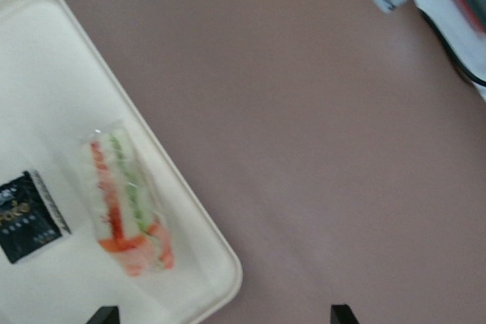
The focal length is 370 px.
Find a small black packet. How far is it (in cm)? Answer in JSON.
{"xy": [25, 220], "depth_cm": 33.6}
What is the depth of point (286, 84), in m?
0.40
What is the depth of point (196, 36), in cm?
39.2
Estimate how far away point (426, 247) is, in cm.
40.8
